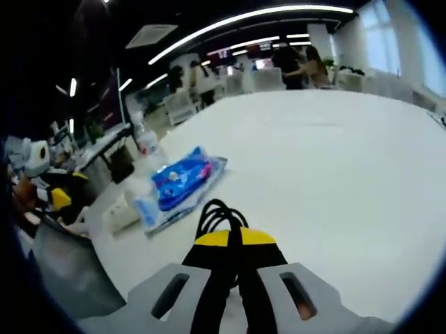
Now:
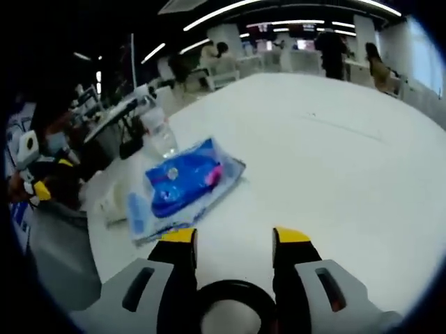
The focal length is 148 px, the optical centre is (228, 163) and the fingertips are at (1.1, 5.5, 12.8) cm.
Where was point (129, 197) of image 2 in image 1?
[137, 202]
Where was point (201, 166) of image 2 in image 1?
[193, 167]
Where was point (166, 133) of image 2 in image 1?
[158, 152]
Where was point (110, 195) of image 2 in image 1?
[121, 200]
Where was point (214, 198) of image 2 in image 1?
[207, 186]
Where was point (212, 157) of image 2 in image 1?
[202, 159]
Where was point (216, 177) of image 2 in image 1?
[207, 170]
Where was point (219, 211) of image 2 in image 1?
[213, 195]
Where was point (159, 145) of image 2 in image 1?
[154, 162]
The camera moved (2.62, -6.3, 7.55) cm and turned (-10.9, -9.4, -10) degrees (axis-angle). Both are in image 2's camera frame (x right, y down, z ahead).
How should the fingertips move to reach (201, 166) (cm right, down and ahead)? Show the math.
In image 1: (193, 167)
Lens distortion: small
Corrected for the turn = (193, 167) rotated by (10.9, 9.4, 10) degrees = (220, 135)
Shift in y = 135 − 166 = -31 px
Pixels from centre = 135 − 163 = -28 px
Depth = (focal length × move down − pixels from centre × move ahead) / shift = (148 × (-6.3) − (-28) × 7.55) / (-31) = (-932.4 − (-211.4)) / (-31) = -721 / (-31) = 23.3 cm
Right of the camera ≈ -4.4 cm
Down from the camera ≈ 0.4 cm
From the fingertips = (right, down, depth) − fingertips = (-4.4, 0.4, 23.3) − (1.1, 5.5, 12.8) = (-5.5, -5.1, 10.5) cm
Is that point where the fingertips would close? no
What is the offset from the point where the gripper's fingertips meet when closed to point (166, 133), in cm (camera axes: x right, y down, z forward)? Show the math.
In image 1: (158, 152)
Lens distortion: small
Corrected for the turn = (158, 152) rotated by (10.9, 9.4, 10) degrees = (189, 115)
Shift in x = 189 − 166 = 23 px
Pixels from centre = 189 − 228 = -39 px
Depth = (focal length × move right − pixels from centre × move ahead) / shift = (148 × 2.62 − (-39) × 7.55) / 23 = (387.76 − (-294.45)) / 23 = 682.21 / 23 = 29.7 cm
Right of the camera ≈ -13.6 cm
Down from the camera ≈ -6.7 cm
From the fingertips = (right, down, depth) − fingertips = (-13.6, -6.7, 29.7) − (1.1, 5.5, 12.8) = (-14.7, -12.2, 16.9) cm
Is that point where the fingertips would close? no
